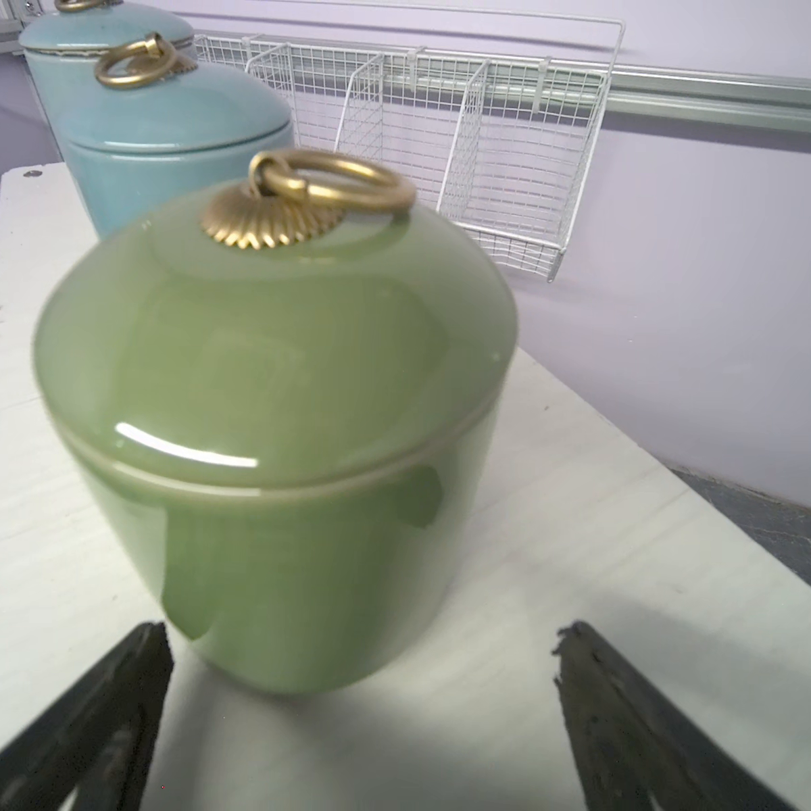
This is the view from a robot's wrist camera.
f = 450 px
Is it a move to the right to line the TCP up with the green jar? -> no
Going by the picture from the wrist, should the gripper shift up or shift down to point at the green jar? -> up
